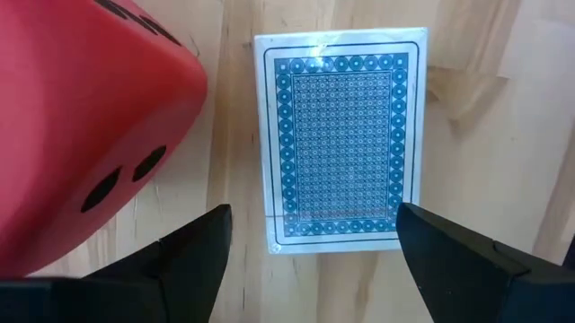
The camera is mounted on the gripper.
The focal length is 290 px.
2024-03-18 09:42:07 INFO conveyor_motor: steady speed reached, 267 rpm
**Tell me how the hand must move, in its own frame, to be at the blue card pack at (339, 139). Measure in centimeters.**
right by 1.0, up by 2.5, forward by 1.7

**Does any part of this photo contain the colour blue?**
Yes, there is blue in the photo.

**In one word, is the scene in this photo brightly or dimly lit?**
Brightly

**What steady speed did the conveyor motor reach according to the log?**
The conveyor motor reached a steady speed of 267 rpm.

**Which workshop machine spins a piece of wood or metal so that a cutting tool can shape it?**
A lathe

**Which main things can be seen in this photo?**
Large spotted red die, patterned card pack, black gripper jaws, wooden surface

